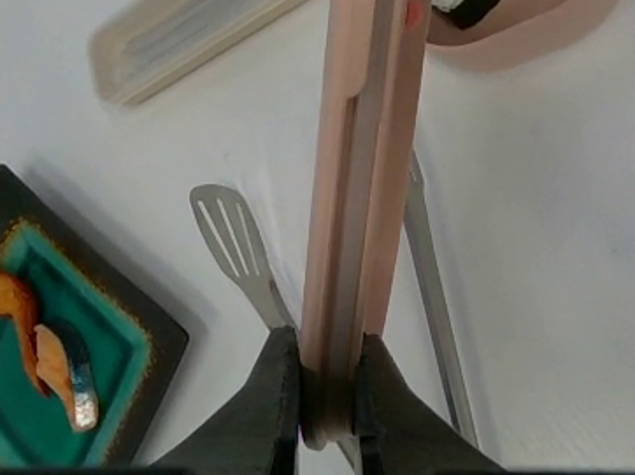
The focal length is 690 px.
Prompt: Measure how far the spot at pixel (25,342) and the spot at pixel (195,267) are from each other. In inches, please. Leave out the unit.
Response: 5.4

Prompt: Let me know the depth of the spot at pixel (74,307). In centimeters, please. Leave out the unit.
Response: 44.2

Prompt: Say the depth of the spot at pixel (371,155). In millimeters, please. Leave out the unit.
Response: 107

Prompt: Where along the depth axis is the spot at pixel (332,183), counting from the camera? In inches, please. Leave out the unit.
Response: 4.3

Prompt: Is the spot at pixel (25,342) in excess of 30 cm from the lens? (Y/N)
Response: Y

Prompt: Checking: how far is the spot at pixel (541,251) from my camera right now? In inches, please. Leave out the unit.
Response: 11.6

